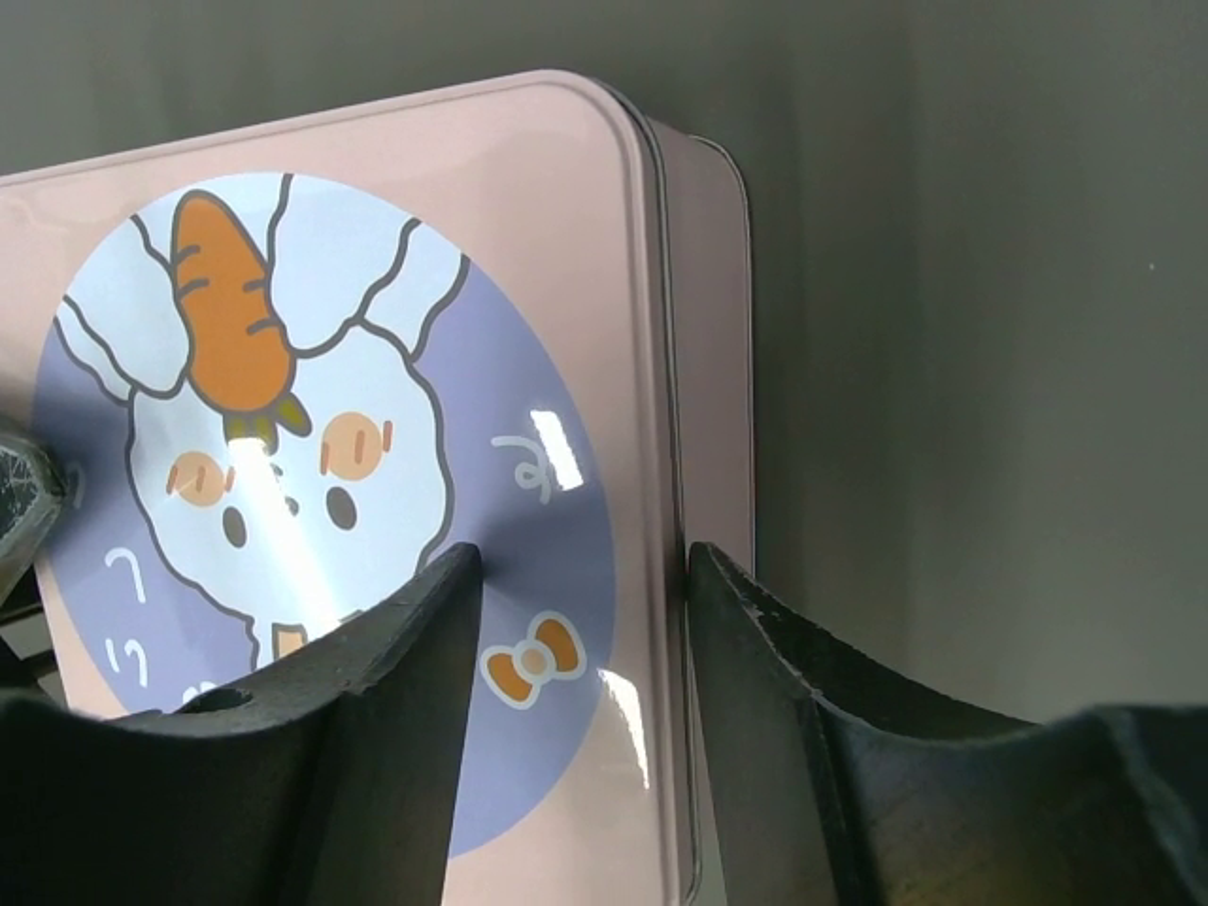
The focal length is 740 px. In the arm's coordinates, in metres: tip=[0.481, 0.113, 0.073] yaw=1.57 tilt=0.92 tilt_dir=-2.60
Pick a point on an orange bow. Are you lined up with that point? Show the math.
Orange bow: at (518, 669)
Going straight down, the gripper lands at: (585, 559)
Error right in the picture ≈ -0.007 m
Error up in the picture ≈ -0.020 m
Picture right, in the arm's axes = (cos(yaw), sin(yaw)) = (cos(1.57), sin(1.57)) = (0.001, 1.000)
Picture up, in the arm's axes = (-sin(yaw), cos(yaw)) = (-1.000, 0.001)
Move = error right * picture right + error up * picture up = -0.007 * (0.001, 1.000) + (-0.020) * (-1.000, 0.001) = (0.020, -0.007) m
Target = tip + move = (0.481, 0.113) + (0.020, -0.007) = (0.501, 0.106) m
Length of the move = sqrt(0.020^2 + (-0.007)^2) = 0.021 m
Lined up (within 0.02 m)? 0.021 >= 0.02, so no
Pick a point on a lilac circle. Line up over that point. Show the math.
Lilac circle: at (487, 369)
Going straight down, the gripper lands at: (585, 559)
Error right in the picture ≈ -0.010 m
Error up in the picture ≈ 0.038 m
Picture right, in the arm's axes = (cos(yaw), sin(yaw)) = (cos(1.57), sin(1.57)) = (0.001, 1.000)
Picture up, in the arm's axes = (-sin(yaw), cos(yaw)) = (-1.000, 0.001)
Move = error right * picture right + error up * picture up = -0.010 * (0.001, 1.000) + 0.038 * (-1.000, 0.001) = (-0.038, -0.010) m
Target = tip + move = (0.481, 0.113) + (-0.038, -0.010) = (0.443, 0.103) m
Length of the move = sqrt((-0.038)^2 + (-0.010)^2) = 0.039 m
Lined up before the move (within 0.02 m)? 0.039 >= 0.02, so no
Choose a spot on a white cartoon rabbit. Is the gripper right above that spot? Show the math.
White cartoon rabbit: at (257, 310)
Going straight down, the gripper lands at: (585, 559)
Error right in the picture ≈ -0.067 m
Error up in the picture ≈ 0.050 m
Picture right, in the arm's axes = (cos(yaw), sin(yaw)) = (cos(1.57), sin(1.57)) = (0.001, 1.000)
Picture up, in the arm's axes = (-sin(yaw), cos(yaw)) = (-1.000, 0.001)
Move = error right * picture right + error up * picture up = -0.067 * (0.001, 1.000) + 0.050 * (-1.000, 0.001) = (-0.050, -0.067) m
Target = tip + move = (0.481, 0.113) + (-0.050, -0.067) = (0.431, 0.046) m
Length of the move = sqrt((-0.050)^2 + (-0.067)^2) = 0.084 m
Lined up (within 0.02 m)? 0.084 >= 0.02, so no
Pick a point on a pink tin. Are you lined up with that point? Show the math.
Pink tin: at (329, 348)
Going straight down, the gripper lands at: (585, 559)
Error right in the picture ≈ -0.048 m
Error up in the picture ≈ 0.042 m
Picture right, in the arm's axes = (cos(yaw), sin(yaw)) = (cos(1.57), sin(1.57)) = (0.001, 1.000)
Picture up, in the arm's axes = (-sin(yaw), cos(yaw)) = (-1.000, 0.001)
Move = error right * picture right + error up * picture up = -0.048 * (0.001, 1.000) + 0.042 * (-1.000, 0.001) = (-0.042, -0.048) m
Target = tip + move = (0.481, 0.113) + (-0.042, -0.048) = (0.439, 0.065) m
Length of the move = sqrt((-0.042)^2 + (-0.048)^2) = 0.064 m
Lined up (within 0.02 m)? 0.064 >= 0.02, so no
